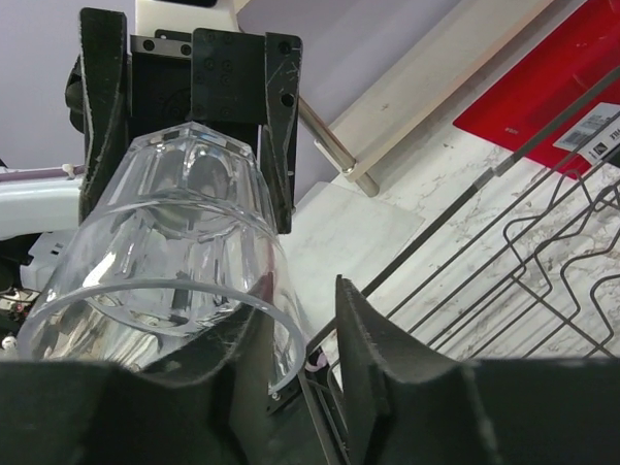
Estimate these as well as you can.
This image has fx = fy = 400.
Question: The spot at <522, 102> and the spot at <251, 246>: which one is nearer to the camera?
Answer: Closer: the spot at <251, 246>

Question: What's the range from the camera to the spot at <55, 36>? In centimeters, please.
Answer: I'd say 63.8 cm.

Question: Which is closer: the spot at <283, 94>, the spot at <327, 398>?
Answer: The spot at <283, 94> is closer to the camera.

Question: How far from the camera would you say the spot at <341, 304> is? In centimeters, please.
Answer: Somewhere near 11.7 cm.

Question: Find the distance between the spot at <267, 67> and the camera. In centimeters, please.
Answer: That's 21.2 cm.

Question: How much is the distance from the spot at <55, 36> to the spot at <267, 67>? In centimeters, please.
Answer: 61.8 cm

